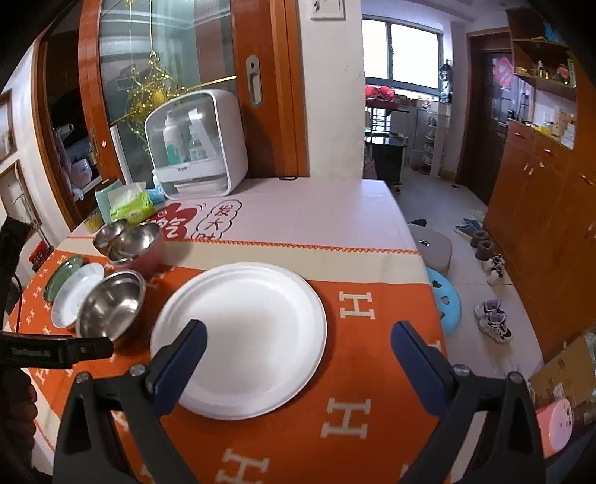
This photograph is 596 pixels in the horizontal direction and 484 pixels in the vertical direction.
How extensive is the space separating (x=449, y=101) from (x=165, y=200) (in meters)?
3.157

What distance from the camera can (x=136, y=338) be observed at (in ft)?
0.848

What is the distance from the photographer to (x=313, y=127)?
1.800 ft

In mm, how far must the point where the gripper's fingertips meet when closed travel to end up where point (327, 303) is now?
176

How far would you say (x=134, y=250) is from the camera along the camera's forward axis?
0.364 m

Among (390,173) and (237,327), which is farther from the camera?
(390,173)

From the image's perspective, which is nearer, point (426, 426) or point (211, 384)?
point (426, 426)

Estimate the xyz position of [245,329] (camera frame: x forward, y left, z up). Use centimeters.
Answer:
(27.4, 6.8, -9.3)

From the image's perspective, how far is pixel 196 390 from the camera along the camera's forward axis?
0.205 metres

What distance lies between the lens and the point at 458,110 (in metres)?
1.883

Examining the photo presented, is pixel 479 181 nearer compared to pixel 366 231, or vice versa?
pixel 366 231

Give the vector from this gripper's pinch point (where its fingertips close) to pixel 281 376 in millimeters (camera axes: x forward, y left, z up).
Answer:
(91, 20, -92)

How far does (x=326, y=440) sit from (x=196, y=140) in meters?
0.656

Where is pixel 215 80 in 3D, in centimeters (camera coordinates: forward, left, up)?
(49.5, 24.9, 52.5)

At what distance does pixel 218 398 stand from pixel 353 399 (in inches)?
5.65

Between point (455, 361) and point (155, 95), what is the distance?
1.683m

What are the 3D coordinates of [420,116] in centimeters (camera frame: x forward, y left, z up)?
(224.8, -158.8, 182.6)

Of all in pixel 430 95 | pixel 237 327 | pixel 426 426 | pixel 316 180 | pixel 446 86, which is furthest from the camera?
pixel 430 95

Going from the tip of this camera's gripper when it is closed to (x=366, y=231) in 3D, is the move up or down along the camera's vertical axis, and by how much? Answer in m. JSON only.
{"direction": "up", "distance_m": 0.084}

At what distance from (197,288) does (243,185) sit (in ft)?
1.315

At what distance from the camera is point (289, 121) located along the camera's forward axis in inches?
21.28

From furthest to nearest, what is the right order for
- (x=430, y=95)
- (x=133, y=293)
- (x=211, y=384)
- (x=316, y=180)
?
(x=430, y=95) > (x=316, y=180) > (x=133, y=293) > (x=211, y=384)

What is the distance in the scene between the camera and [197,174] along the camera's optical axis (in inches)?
20.28

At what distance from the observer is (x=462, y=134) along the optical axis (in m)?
2.046

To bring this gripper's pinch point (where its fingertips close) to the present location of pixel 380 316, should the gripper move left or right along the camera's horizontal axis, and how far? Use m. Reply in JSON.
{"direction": "right", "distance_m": 0.104}

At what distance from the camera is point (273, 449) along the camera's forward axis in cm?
16.3

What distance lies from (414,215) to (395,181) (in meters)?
0.562
